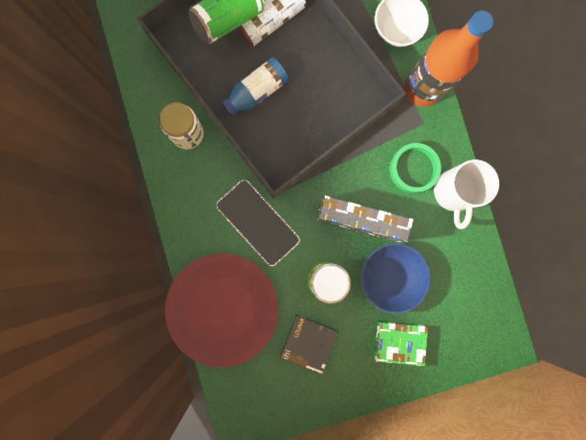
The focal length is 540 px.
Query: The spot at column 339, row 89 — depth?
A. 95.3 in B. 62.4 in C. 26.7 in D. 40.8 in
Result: D. 40.8 in
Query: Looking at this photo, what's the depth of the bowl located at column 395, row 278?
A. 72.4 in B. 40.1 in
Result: B. 40.1 in
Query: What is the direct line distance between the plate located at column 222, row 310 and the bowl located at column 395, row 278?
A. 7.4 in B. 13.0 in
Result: B. 13.0 in
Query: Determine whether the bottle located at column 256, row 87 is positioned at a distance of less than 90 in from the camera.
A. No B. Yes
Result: B. Yes
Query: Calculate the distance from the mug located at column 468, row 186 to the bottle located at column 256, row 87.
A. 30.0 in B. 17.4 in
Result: B. 17.4 in
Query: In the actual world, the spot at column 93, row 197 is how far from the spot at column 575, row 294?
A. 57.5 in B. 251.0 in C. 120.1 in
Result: A. 57.5 in
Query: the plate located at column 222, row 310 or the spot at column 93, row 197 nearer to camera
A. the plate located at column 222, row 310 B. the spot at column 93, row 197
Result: A. the plate located at column 222, row 310
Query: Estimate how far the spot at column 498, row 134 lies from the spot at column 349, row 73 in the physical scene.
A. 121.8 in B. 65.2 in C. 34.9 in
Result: C. 34.9 in
